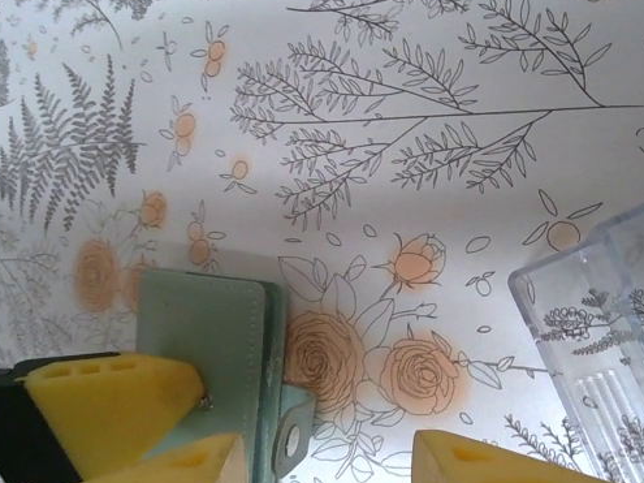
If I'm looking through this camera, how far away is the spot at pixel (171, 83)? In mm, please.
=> 250 millimeters.
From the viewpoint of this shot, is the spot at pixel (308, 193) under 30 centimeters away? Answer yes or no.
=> Yes.
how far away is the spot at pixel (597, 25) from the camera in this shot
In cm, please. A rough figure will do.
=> 15 centimeters.
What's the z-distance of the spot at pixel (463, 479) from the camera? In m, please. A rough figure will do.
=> 0.07 meters.
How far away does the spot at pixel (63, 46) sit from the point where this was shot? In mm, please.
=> 303 millimeters.
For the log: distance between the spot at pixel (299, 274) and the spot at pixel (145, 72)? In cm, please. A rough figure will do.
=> 14 centimeters.
